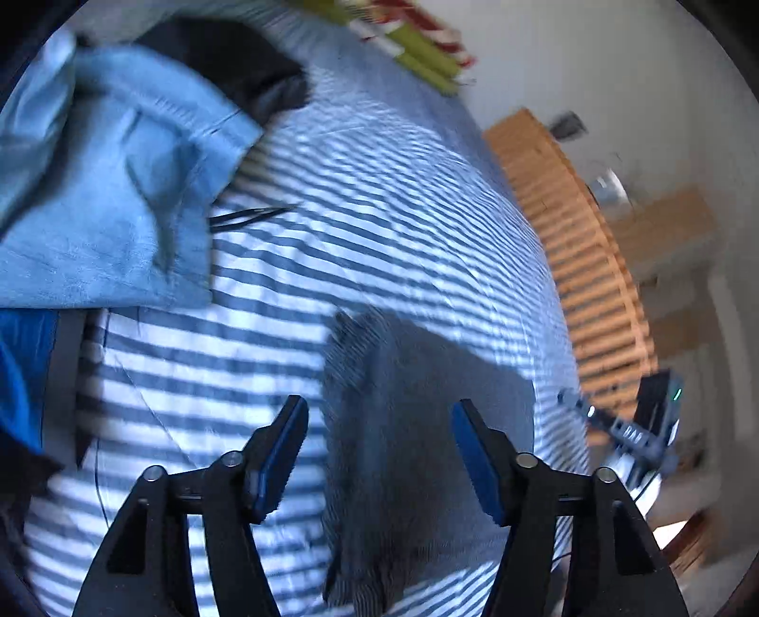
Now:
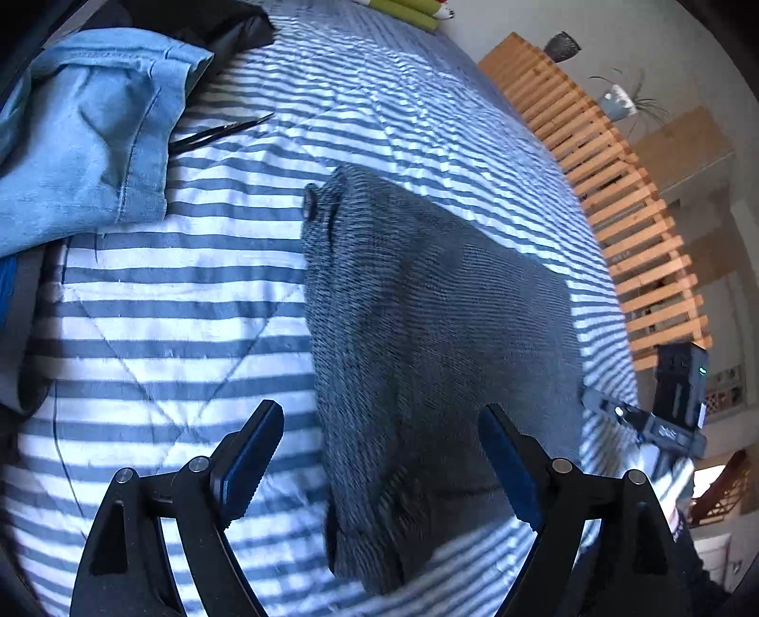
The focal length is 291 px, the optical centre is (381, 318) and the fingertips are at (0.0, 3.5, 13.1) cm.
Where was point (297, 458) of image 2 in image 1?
[304, 517]
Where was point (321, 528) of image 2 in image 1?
[316, 566]
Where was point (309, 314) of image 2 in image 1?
[325, 411]
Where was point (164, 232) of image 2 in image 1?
[204, 319]
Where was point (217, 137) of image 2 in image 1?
[252, 221]
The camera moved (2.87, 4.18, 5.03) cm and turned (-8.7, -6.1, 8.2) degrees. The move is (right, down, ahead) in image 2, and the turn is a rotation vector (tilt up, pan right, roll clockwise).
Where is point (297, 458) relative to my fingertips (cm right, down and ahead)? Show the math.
Same point in image 1: (304, 517)
Lens distortion: significant, but it mostly cancels in the depth
Corrected for the turn = (304, 517) rotated by (8.7, 6.1, -8.2) degrees = (364, 461)
Disparity in x = 364 - 297 = 67 px
Pixels from centre = 364 - 381 = -17 px
Depth = (focal length × move right - pixels from centre × move ahead) / disparity = (291 × 2.87 - (-17) × 5.03) / 67 = (835.17 - (-85.51)) / 67 = 920.68 / 67 = 13.7 cm
Right of the camera ≈ -4.4 cm
Down from the camera ≈ 7.4 cm
Offset = (right, down, depth) - fingertips = (-4.4, 7.4, 13.7) - (0.0, 3.5, 13.1) = (-4.4, 3.9, 0.6) cm
If I closed now, would that point be between the fingertips? no
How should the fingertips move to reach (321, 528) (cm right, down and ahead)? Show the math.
Same point in image 1: (316, 566)
Lens distortion: significant, but it mostly cancels in the depth
Corrected for the turn = (316, 566) rotated by (8.7, 6.1, -8.2) degrees = (382, 500)
Disparity in x = 382 - 321 = 61 px
Pixels from centre = 382 - 381 = 1 px
Depth = (focal length × move right - pixels from centre × move ahead) / disparity = (291 × 2.87 - 1 × 5.03) / 61 = (835.17 - 5.03) / 61 = 830.14 / 61 = 13.6 cm
Right of the camera ≈ -3.5 cm
Down from the camera ≈ 12.4 cm
Offset = (right, down, depth) - fingertips = (-3.5, 12.4, 13.6) - (0.0, 3.5, 13.1) = (-3.5, 8.9, 0.5) cm
If I closed now, would that point be between the fingertips? no
